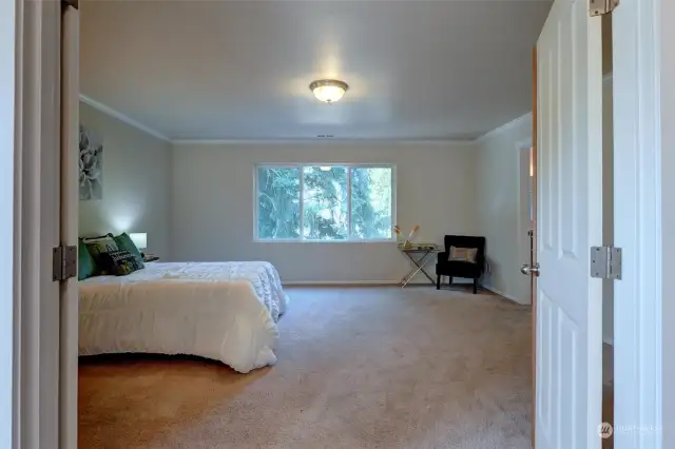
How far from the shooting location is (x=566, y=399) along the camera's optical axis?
4.46ft

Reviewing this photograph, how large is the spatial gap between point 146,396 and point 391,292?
3.79 meters

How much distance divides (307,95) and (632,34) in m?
3.13

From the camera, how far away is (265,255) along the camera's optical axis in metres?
6.41

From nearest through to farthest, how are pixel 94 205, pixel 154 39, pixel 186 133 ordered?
pixel 154 39 < pixel 94 205 < pixel 186 133

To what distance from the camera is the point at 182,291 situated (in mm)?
3029

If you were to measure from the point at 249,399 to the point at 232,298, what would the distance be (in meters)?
0.79

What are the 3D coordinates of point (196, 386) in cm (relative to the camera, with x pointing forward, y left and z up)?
(265, 92, -105)

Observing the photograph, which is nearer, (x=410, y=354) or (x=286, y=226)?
(x=410, y=354)

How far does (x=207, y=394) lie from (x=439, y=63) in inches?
111

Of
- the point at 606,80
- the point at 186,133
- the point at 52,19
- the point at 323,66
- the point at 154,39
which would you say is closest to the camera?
the point at 52,19

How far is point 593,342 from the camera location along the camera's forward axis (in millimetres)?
1157

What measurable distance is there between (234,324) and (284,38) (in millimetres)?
1991

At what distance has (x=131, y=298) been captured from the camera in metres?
3.02

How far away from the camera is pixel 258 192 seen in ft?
21.2

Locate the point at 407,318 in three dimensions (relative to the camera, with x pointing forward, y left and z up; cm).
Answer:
(436, -75, -101)

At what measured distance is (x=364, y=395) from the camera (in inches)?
98.2

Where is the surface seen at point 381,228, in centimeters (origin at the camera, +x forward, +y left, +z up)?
(651, -70, -6)

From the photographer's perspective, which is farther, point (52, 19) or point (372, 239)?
point (372, 239)

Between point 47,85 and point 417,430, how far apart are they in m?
2.09

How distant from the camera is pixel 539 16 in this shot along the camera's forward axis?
2.30m

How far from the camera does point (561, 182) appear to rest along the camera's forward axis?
1.40 metres
